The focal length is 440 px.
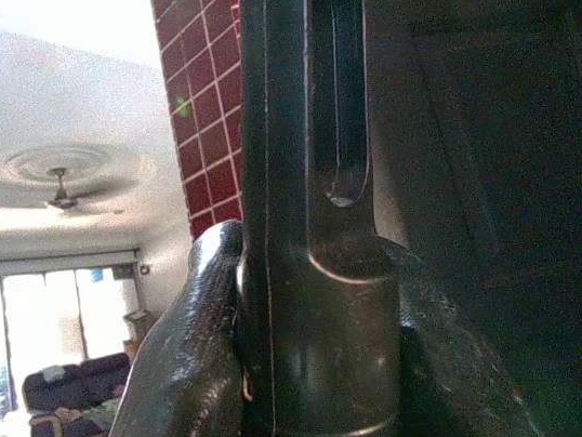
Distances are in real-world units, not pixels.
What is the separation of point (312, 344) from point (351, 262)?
1.2 cm

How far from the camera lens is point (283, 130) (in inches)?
2.31

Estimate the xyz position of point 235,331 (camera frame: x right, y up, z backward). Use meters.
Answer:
(-0.008, -0.016, -0.063)

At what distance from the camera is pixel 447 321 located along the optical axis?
2.42 inches

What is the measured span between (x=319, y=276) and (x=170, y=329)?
0.075 ft

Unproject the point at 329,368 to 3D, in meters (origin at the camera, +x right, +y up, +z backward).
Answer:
(0.005, -0.019, -0.056)

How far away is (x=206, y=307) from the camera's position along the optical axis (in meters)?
0.063

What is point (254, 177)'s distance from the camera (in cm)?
6.0

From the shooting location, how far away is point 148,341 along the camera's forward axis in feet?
0.203

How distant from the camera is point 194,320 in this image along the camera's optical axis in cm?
6.1

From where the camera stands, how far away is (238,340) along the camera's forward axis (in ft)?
0.205

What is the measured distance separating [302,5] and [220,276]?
0.133ft

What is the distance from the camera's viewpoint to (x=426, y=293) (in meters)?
0.065

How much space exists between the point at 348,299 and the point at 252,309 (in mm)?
14

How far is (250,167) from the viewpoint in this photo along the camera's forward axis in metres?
0.061

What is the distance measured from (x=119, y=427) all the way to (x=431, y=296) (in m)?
0.046

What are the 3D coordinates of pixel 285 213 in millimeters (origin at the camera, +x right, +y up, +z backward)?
(-1, 1, -58)
